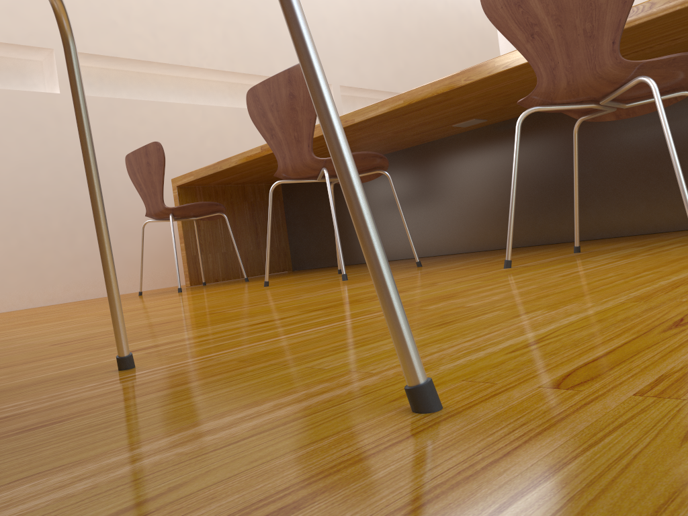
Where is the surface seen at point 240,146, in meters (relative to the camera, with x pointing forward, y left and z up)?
(4.29, 0.74, 0.80)

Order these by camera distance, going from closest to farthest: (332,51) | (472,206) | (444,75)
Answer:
(472,206), (332,51), (444,75)

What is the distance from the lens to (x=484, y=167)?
2697 millimetres

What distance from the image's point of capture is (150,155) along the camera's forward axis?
2.72 metres

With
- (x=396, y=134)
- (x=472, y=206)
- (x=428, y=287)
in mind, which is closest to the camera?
(x=428, y=287)

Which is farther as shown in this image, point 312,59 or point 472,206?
point 472,206

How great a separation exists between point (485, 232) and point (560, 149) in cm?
50

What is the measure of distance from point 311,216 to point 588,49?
8.07ft

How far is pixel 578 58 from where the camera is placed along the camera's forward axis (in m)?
1.26

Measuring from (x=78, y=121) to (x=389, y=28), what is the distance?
5.37m

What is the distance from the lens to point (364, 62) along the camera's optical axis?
5.25m

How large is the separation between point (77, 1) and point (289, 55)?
1603mm

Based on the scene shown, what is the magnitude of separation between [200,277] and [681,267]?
2.76 meters

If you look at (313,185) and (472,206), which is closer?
(472,206)

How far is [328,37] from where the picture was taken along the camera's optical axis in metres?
4.97

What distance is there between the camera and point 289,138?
6.45ft

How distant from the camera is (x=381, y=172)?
2.08 meters

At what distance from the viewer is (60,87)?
11.4 feet

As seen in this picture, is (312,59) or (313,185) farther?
(313,185)

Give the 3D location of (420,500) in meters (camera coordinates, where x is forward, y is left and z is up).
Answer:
(0.22, -0.03, -0.09)

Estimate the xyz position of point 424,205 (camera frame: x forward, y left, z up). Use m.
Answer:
(2.97, -0.40, 0.26)

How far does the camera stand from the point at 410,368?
0.33 m

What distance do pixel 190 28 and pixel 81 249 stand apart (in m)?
1.71
